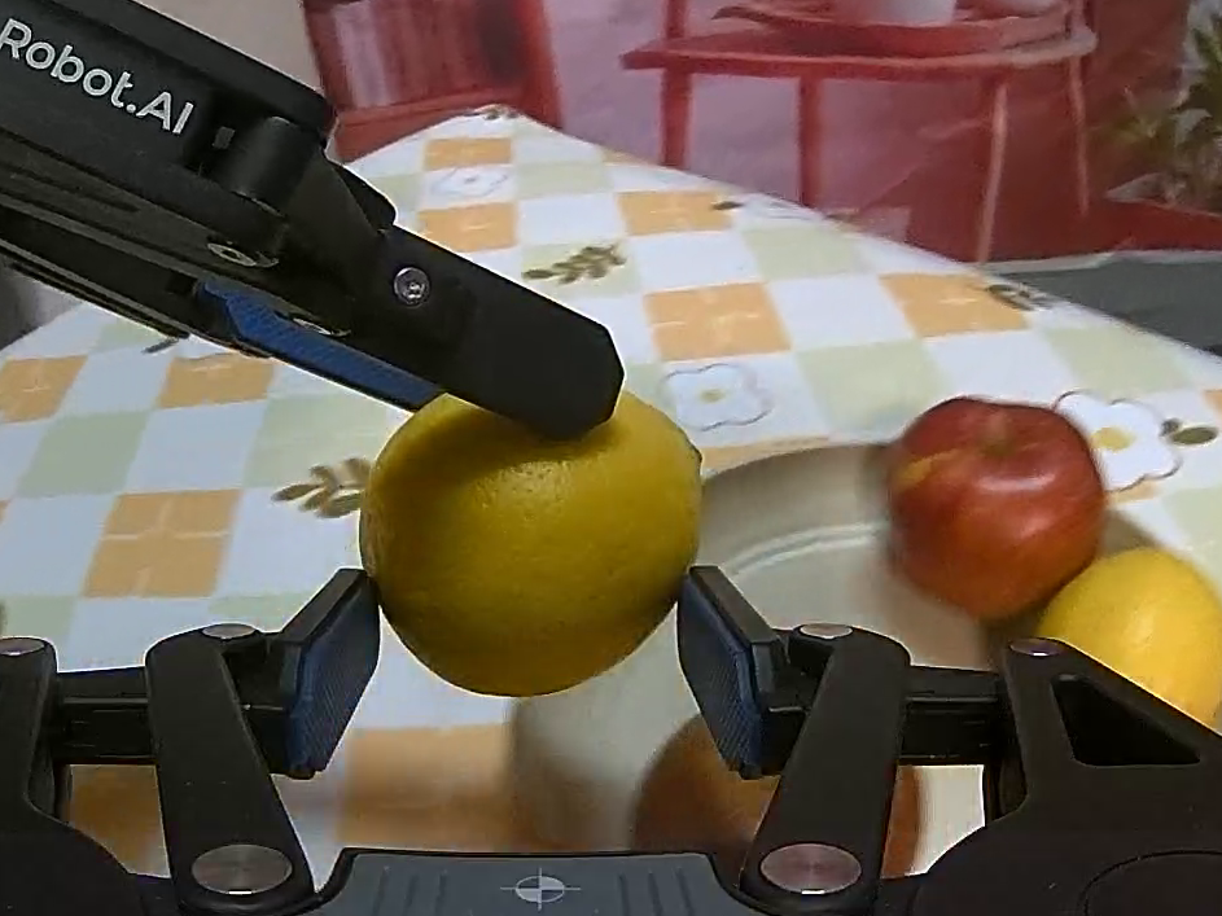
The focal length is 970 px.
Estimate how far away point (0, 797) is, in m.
0.060
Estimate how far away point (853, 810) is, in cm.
6.4
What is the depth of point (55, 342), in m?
0.469
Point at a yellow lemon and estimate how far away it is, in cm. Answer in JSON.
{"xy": [518, 561], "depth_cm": 12.6}
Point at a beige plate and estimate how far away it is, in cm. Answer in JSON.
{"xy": [792, 526], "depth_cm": 28.6}
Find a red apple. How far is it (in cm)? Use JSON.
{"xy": [994, 485], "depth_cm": 22.6}
